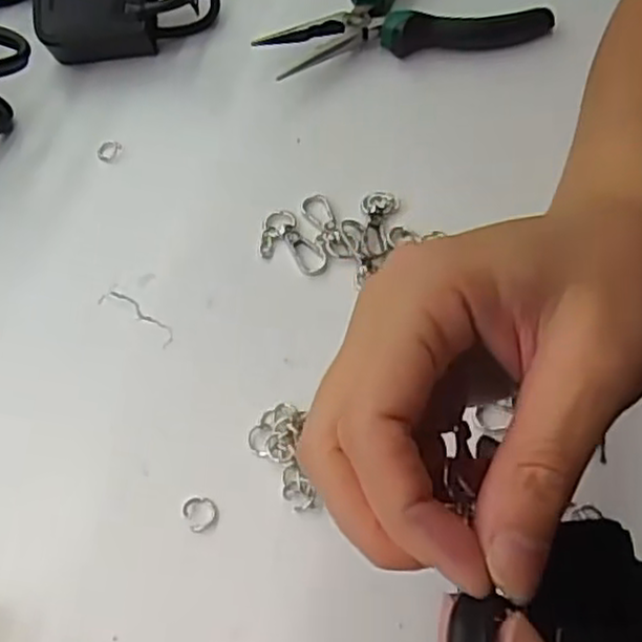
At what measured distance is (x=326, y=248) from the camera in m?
0.350

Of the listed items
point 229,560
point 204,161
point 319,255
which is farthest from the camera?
point 204,161

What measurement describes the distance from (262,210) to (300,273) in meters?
0.042

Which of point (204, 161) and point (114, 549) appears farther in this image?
point (204, 161)

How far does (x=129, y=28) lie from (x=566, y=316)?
309 millimetres

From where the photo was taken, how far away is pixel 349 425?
17.8 cm

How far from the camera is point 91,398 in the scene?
32.3cm

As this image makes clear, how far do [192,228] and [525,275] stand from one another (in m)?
0.213

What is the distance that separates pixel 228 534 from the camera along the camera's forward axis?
29.2cm

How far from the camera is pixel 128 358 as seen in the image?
1.085ft

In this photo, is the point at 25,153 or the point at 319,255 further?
the point at 25,153

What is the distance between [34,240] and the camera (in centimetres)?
36.3

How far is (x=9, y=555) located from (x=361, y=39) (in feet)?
1.003

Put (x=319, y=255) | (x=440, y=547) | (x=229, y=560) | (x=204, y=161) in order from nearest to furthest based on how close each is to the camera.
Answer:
(x=440, y=547), (x=229, y=560), (x=319, y=255), (x=204, y=161)

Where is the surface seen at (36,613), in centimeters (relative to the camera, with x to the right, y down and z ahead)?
(-10.4, 10.6, 28.0)

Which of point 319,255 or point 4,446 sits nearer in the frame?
point 4,446

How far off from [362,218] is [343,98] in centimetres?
8.4

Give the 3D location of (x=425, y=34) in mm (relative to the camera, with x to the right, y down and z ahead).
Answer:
(57, -156, 402)

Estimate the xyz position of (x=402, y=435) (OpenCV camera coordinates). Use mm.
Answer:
(18, 25, 175)

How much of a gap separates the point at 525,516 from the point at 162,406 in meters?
0.185

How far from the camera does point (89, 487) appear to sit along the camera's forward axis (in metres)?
0.303

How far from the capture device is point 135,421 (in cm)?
31.6

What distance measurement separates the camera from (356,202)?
0.366m
